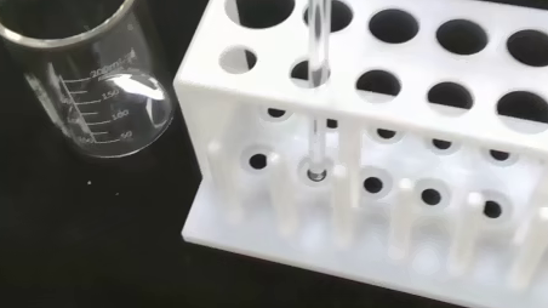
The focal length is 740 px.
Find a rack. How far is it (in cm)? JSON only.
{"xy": [441, 172], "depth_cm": 36.4}
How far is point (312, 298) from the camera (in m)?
0.335
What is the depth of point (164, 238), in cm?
35.6
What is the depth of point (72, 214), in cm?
36.7
